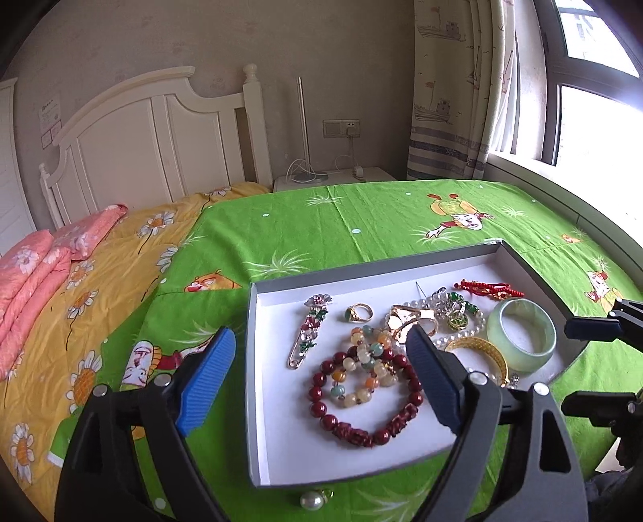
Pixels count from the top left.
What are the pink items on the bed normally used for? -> Pillows like these are used to rest the head on while sleeping.
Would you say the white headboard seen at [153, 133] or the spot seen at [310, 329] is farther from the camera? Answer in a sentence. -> Given the white headboard seen at [153, 133] and the spot seen at [310, 329], the farther one from the lens is the white headboard.
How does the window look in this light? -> Very bright and overexposed
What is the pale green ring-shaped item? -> It is a smooth bangle bracelet.
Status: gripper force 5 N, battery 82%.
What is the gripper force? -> 5 N
